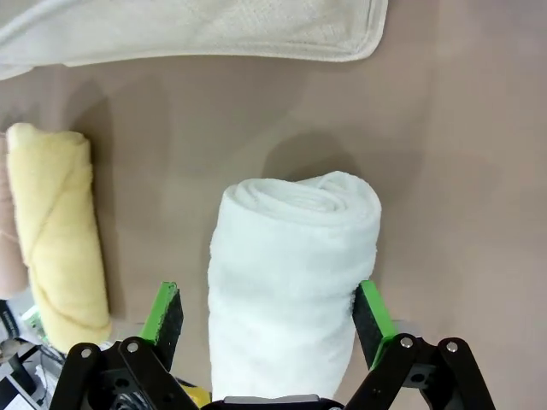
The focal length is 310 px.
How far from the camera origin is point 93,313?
0.255 meters

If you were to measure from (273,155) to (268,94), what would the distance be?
0.038 m

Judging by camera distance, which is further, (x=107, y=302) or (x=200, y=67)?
(x=107, y=302)

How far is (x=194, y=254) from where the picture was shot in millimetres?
235

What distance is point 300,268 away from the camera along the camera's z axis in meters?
0.126

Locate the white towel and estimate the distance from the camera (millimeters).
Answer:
(294, 281), 127 millimeters

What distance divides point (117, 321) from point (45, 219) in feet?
0.511

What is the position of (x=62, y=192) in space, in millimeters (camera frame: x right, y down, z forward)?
(-164, -15, 203)

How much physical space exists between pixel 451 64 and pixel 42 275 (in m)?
0.344

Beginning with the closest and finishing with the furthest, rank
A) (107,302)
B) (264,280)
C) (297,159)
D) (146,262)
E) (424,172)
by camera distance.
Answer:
1. (264,280)
2. (424,172)
3. (297,159)
4. (146,262)
5. (107,302)

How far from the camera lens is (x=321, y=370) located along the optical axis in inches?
5.77

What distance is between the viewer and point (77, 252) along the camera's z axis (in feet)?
0.750

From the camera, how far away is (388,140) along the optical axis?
0.168 m

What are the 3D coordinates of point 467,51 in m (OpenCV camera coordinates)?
(0.110, -0.091, 0.137)

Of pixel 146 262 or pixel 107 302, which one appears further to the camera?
pixel 107 302

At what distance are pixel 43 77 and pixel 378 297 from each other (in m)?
0.366

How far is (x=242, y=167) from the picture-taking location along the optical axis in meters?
0.202

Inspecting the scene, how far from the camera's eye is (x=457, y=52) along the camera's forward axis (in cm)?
13.9
